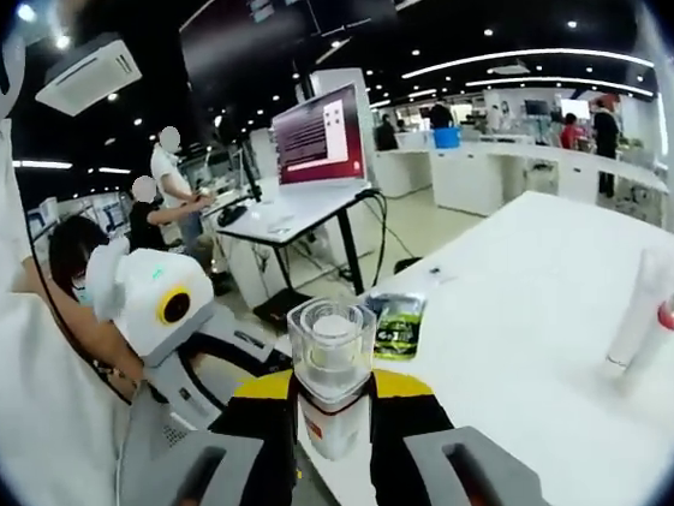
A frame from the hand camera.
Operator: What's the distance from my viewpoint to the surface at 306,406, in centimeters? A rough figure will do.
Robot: Roughly 10cm from the viewpoint.
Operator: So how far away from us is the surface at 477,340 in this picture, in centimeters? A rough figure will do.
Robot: Depth: 32cm.
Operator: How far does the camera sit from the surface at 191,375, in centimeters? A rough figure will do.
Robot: Approximately 14cm.
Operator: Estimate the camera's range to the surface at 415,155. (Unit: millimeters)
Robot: It's about 3494mm away.
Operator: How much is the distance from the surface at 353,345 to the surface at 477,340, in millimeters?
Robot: The distance is about 322mm.
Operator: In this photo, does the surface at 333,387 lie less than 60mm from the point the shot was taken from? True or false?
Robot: false
